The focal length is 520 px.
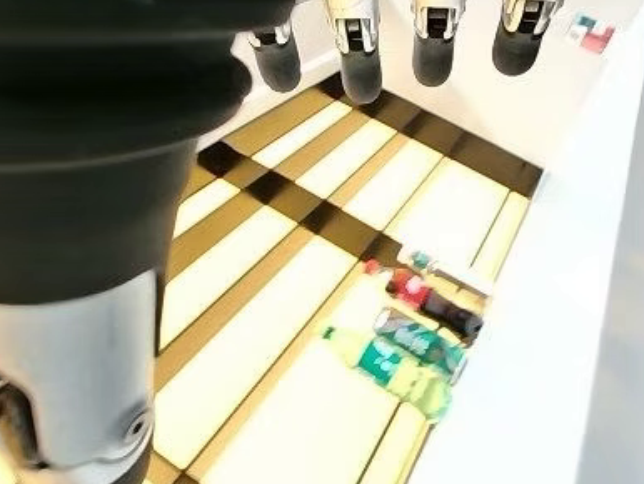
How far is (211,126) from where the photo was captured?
6.6cm

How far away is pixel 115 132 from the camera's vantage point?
0.057 meters

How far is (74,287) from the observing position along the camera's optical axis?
6.5 centimetres

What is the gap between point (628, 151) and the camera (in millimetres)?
416

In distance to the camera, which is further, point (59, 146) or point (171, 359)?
point (171, 359)

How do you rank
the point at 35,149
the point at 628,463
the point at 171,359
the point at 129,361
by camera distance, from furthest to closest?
the point at 171,359 > the point at 628,463 > the point at 129,361 > the point at 35,149

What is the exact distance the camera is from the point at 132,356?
0.247 ft

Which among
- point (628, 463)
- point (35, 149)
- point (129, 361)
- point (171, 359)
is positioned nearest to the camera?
point (35, 149)

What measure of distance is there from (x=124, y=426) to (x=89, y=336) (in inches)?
0.71

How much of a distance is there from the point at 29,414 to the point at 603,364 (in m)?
0.232

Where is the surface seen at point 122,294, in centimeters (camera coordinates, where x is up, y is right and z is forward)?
(-0.7, -2.5, 6.9)

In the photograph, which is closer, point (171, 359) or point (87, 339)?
point (87, 339)

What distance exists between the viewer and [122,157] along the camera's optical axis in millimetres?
59

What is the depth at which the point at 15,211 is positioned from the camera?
0.058 meters

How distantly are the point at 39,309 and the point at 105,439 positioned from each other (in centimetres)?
2.4

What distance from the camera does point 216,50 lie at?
6.5 centimetres

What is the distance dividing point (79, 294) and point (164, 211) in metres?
0.014

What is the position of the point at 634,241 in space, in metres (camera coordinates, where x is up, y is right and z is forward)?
(0.000, 0.192, 0.310)

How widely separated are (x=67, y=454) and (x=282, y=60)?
5.54 inches

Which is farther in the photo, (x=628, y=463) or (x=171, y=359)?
(x=171, y=359)

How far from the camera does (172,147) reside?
0.063 metres

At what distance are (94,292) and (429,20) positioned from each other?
0.144 m

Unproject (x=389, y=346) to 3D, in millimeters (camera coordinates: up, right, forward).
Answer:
(-174, 114, 880)
